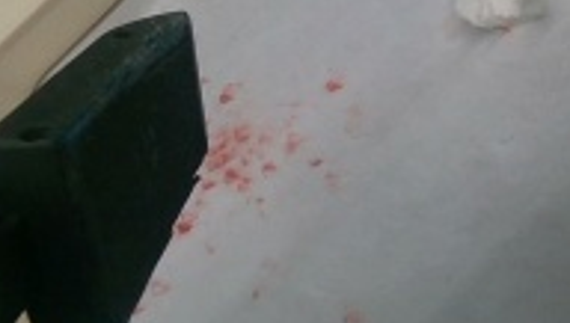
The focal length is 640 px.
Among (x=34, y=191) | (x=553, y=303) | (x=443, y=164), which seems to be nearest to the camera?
(x=34, y=191)

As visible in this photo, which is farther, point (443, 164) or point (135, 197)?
point (443, 164)

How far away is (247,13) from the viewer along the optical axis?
0.19 m

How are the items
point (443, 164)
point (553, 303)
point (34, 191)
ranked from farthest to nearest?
1. point (443, 164)
2. point (553, 303)
3. point (34, 191)

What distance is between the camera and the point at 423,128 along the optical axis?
0.474ft

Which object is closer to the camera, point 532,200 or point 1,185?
point 1,185

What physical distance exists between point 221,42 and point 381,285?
0.09m

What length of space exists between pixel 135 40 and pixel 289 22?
0.289 feet

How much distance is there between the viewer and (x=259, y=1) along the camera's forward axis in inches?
7.41

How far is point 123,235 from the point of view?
0.275 ft

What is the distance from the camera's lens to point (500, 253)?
12.5 centimetres

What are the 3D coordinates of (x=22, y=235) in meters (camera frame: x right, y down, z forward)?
(-0.028, 0.008, 0.078)

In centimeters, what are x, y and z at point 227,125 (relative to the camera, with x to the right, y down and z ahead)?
(-1.4, -1.0, 17.4)

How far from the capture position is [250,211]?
0.521 feet

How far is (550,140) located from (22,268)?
9.8 cm

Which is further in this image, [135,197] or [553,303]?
[553,303]

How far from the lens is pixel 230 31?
0.620ft

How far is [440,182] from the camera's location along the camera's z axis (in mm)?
137

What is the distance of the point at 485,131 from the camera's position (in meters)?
0.14

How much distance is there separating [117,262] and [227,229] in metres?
0.08

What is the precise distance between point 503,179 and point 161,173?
0.07 m

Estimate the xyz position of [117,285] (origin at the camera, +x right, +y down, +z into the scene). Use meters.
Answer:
(-0.019, 0.015, 0.083)
